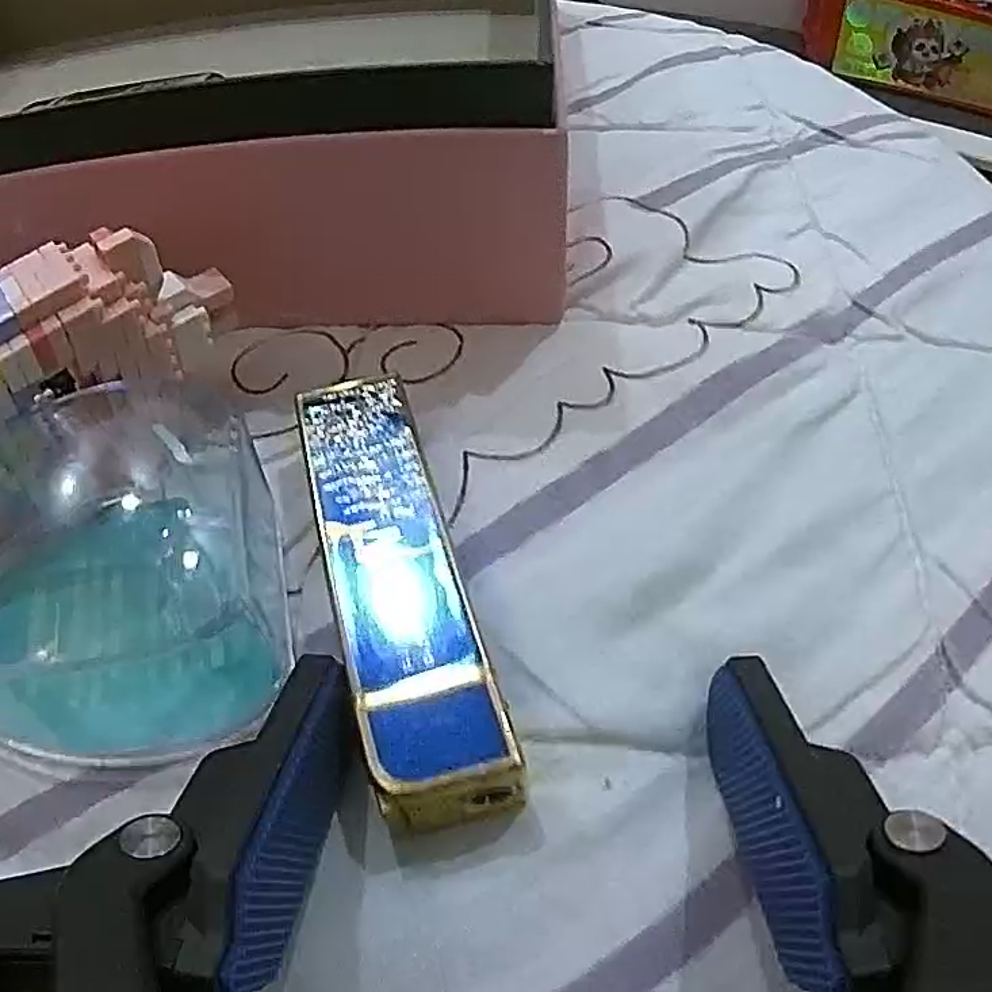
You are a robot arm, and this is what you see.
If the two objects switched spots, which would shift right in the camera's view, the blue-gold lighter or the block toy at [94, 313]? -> the block toy
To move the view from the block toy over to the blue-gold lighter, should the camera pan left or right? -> right
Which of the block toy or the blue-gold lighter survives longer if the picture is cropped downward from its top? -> the blue-gold lighter
